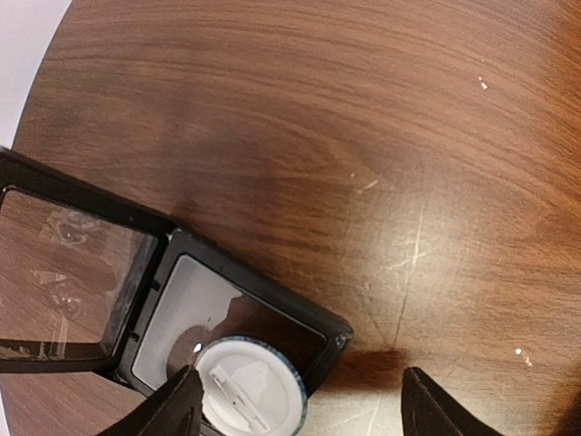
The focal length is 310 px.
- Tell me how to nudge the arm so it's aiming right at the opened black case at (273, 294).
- left 0 inches; up 1 inch
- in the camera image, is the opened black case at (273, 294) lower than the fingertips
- no
